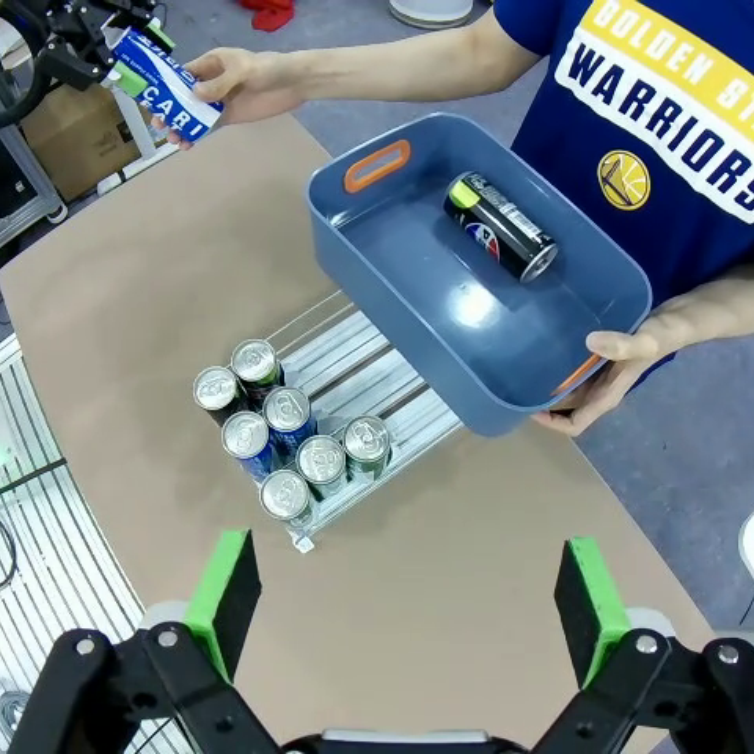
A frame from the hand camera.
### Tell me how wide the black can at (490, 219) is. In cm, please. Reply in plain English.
The true width of the black can at (490, 219) is 4.8 centimeters.

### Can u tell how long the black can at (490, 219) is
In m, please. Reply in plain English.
Based on the photo, the length of the black can at (490, 219) is estimated at 0.120 meters.

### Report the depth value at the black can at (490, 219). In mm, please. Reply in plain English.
The black can at (490, 219) sits 508 millimeters from the camera.

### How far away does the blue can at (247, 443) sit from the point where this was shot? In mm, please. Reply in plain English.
The estimated depth of the blue can at (247, 443) from the camera is 583 millimeters.

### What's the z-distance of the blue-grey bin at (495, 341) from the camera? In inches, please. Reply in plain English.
Measured from the camera, the blue-grey bin at (495, 341) is 20.4 inches away.

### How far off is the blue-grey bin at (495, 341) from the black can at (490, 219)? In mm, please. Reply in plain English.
In the real scene, the black can at (490, 219) and the blue-grey bin at (495, 341) are separated by 115 millimeters, point to point.

